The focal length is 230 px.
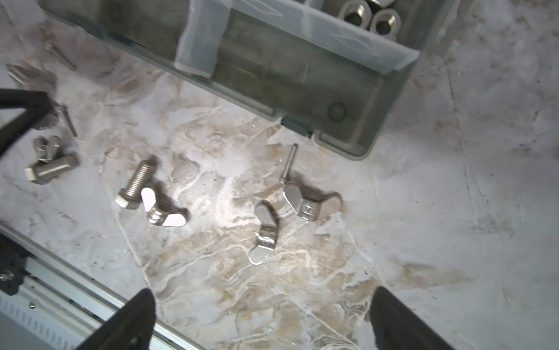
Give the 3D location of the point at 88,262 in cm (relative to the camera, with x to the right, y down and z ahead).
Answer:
(-24.5, 10.5, 27.5)

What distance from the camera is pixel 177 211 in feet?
0.803

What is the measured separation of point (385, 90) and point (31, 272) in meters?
0.484

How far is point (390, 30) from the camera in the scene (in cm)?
18.2

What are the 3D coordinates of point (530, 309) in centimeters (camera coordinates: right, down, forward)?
(21.2, 10.6, 20.9)

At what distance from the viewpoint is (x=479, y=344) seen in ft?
0.721

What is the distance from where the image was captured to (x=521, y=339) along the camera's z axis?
0.701ft

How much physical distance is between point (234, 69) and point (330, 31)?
0.095 meters

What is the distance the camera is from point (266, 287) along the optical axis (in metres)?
0.243

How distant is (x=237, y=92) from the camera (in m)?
0.212

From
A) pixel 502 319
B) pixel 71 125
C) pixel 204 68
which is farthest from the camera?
pixel 71 125

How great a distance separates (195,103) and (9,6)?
0.250 meters

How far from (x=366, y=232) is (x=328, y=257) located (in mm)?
43

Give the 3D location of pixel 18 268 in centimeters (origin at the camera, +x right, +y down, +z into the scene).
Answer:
(-35.8, 11.9, 28.6)

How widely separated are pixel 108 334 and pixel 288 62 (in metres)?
0.205

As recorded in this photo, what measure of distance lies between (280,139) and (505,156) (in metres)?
0.181

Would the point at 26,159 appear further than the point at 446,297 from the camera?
Yes

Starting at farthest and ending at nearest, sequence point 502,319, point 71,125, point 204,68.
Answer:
point 71,125
point 502,319
point 204,68

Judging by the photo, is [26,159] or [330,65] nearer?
[330,65]

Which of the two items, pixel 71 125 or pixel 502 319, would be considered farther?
pixel 71 125

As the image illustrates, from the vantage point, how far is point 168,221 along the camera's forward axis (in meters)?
0.236

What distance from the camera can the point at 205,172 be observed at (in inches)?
9.14

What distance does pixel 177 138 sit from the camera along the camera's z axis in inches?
9.07
